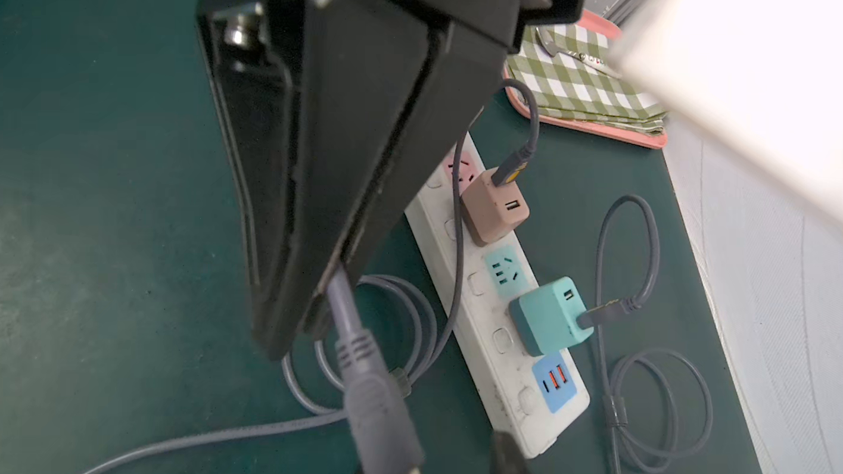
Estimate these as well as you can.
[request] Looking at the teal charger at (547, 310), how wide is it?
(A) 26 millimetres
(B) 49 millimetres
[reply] B
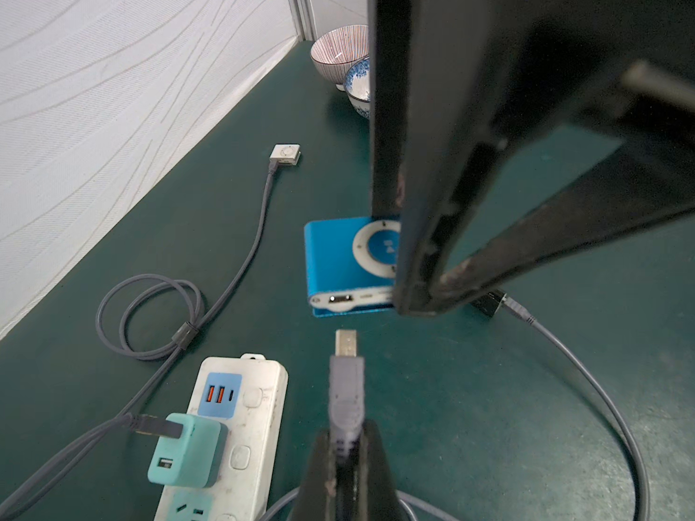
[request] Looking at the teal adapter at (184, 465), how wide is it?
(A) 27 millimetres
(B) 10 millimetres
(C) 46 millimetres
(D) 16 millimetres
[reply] C
